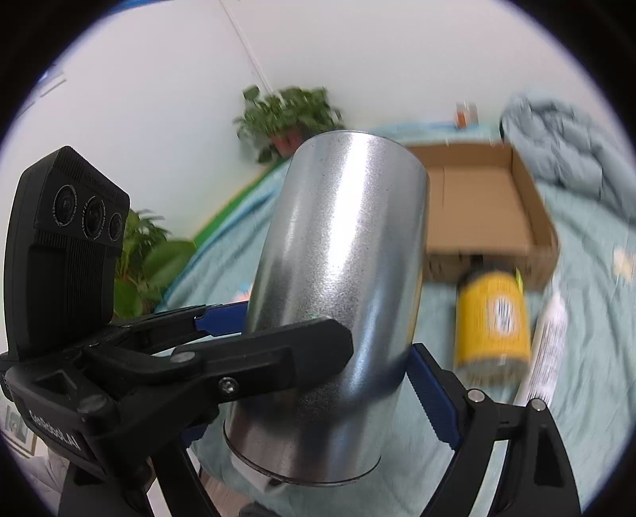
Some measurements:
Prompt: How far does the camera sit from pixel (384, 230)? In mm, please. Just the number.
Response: 93

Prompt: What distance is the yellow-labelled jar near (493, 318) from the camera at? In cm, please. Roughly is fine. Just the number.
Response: 17

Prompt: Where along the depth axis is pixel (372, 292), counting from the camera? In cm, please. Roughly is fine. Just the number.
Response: 9

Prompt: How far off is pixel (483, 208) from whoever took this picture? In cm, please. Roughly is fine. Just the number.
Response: 35

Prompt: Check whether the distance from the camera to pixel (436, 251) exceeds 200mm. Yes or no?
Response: yes

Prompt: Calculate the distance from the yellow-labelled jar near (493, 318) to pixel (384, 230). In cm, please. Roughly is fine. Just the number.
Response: 15

